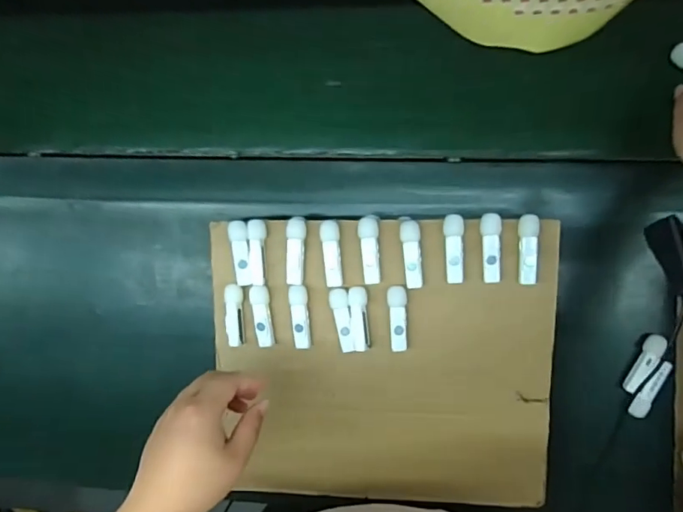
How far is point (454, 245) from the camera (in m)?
0.476
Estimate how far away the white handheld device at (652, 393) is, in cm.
52.0
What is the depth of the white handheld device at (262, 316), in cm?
51.3
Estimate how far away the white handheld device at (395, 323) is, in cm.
50.1
